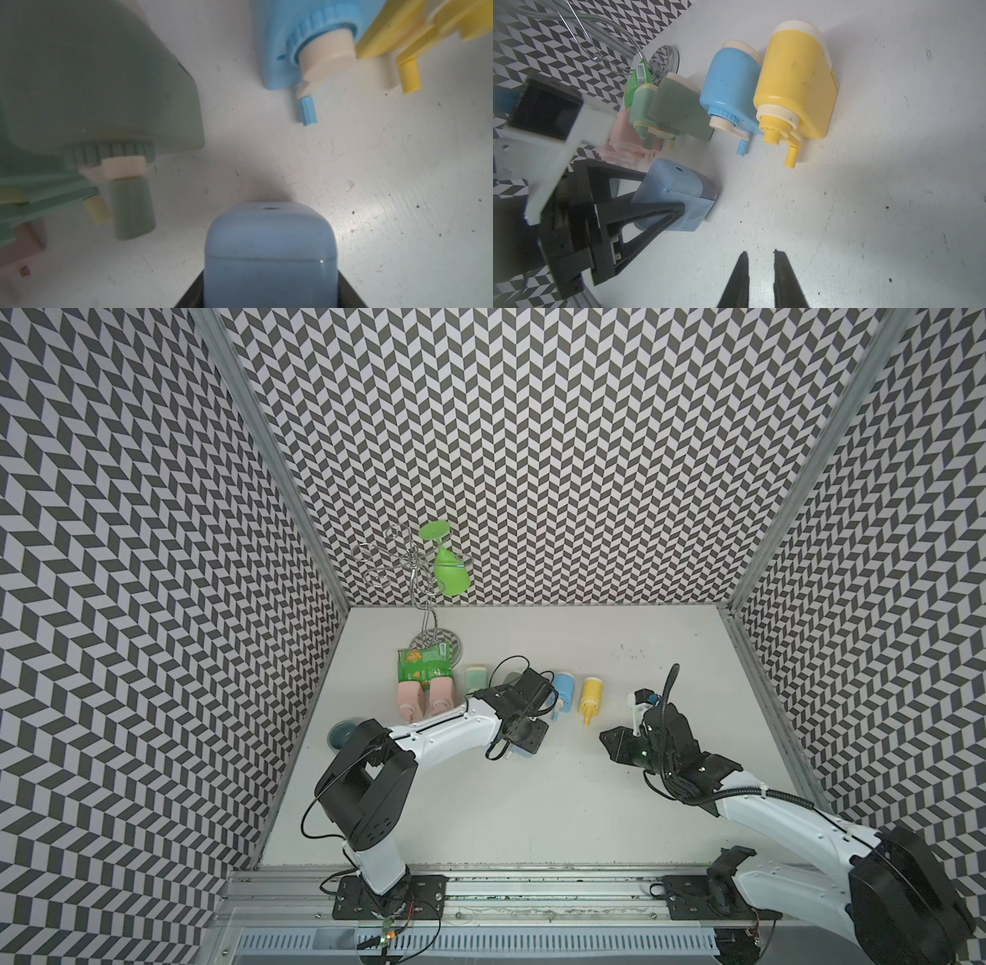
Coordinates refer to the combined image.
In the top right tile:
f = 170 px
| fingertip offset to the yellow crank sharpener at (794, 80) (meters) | 0.03 to the right; 0.08 up; 0.08 forward |
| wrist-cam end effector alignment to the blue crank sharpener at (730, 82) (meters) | 0.02 to the left; 0.07 up |
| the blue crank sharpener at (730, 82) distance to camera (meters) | 0.16 |
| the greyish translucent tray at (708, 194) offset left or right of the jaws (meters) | 0.06 to the left |
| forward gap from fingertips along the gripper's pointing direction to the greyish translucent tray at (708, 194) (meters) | 0.12 |
